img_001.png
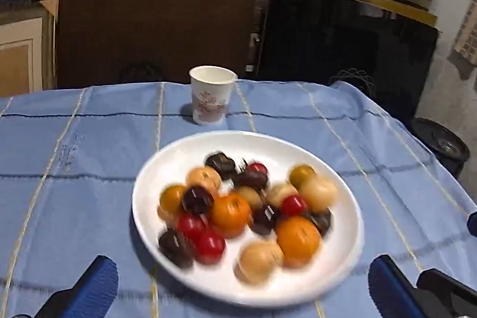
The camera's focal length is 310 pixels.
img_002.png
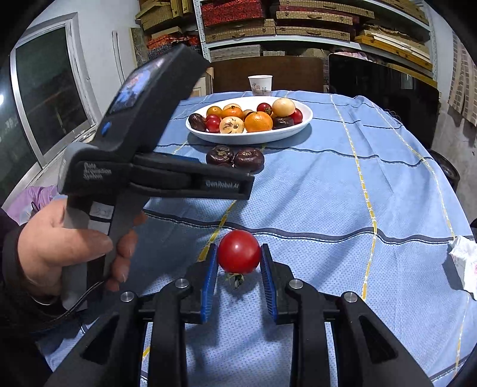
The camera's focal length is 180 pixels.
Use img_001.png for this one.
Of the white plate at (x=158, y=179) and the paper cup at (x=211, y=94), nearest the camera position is the white plate.
